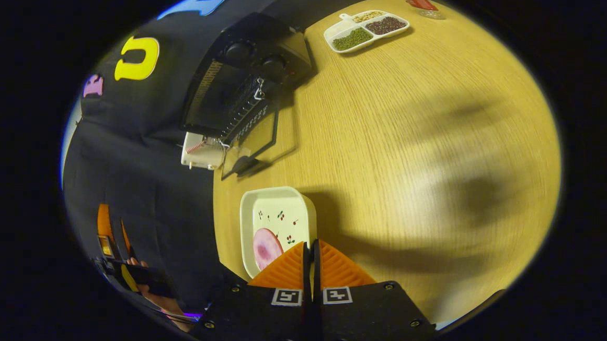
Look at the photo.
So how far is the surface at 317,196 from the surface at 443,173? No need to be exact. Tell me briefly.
About 15 cm apart.
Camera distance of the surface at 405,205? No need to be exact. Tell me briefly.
Looks like 13 cm.
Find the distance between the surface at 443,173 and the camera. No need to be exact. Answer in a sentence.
That's 11 cm.
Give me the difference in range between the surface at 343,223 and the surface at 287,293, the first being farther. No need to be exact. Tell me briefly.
Just about 12 cm.
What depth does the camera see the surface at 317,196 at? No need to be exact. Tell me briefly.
22 cm or so.
